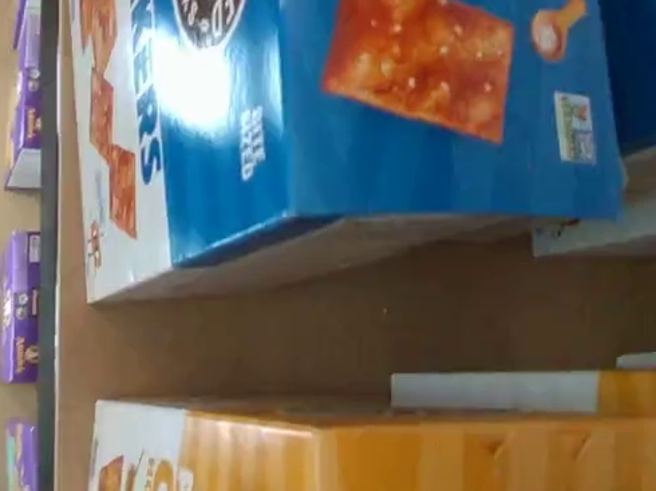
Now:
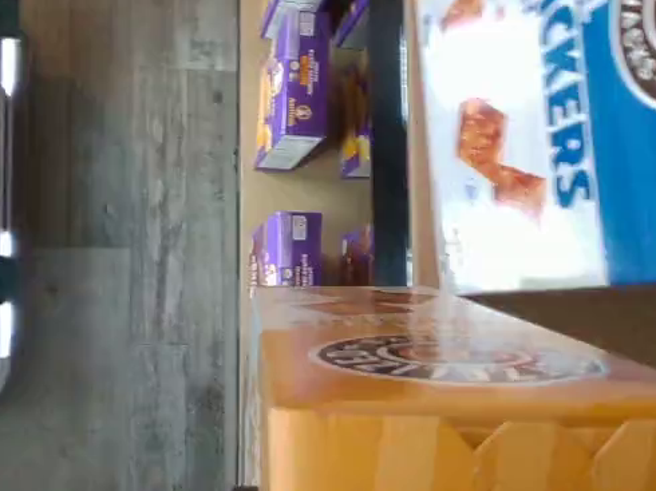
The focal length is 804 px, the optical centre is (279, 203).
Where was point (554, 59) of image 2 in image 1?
[138, 17]
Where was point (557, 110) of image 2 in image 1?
[140, 73]
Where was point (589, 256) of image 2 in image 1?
[162, 233]
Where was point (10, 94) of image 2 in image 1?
out of view
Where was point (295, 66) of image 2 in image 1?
[35, 74]
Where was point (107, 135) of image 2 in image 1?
out of view
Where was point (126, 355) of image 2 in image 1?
out of view
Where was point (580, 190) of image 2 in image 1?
[154, 161]
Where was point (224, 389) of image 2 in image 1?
out of view
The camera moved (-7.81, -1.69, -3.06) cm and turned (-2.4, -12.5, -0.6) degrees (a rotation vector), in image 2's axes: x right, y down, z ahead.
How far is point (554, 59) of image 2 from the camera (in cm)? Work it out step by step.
In image 1: (138, 17)
Lens distortion: small
Without the rotation = (138, 17) rotated by (2.4, 12.5, 0.6) degrees = (316, -17)
Disparity in x = 316 - 554 = -238 px
Pixels from centre = 316 - 279 = 37 px
Depth = (focal length × move right - pixels from centre × move ahead) / disparity = (804 × (-7.81) - 37 × (-3.06)) / (-238) = (-6279.24 - (-113.22)) / (-238) = -6166.02 / (-238) = 25.9 cm
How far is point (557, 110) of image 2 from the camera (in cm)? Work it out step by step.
In image 1: (140, 73)
Lens distortion: small
Without the rotation = (140, 73) rotated by (2.4, 12.5, 0.6) degrees = (318, 40)
Disparity in x = 318 - 557 = -239 px
Pixels from centre = 318 - 279 = 39 px
Depth = (focal length × move right - pixels from centre × move ahead) / disparity = (804 × (-7.81) - 39 × (-3.06)) / (-239) = (-6279.24 - (-119.34)) / (-239) = -6159.9 / (-239) = 25.8 cm
